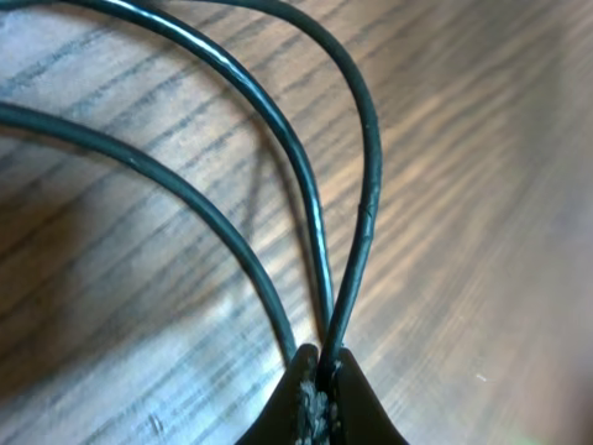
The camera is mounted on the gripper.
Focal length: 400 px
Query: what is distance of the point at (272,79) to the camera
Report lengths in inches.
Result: 4.4 inches, roughly.
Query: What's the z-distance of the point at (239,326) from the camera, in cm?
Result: About 11.7 centimetres.
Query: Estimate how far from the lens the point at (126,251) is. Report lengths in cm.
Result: Around 9.8 centimetres.
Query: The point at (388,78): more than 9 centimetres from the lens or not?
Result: yes
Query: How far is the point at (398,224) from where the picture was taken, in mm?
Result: The depth is 149 millimetres.
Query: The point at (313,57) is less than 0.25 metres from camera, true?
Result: yes
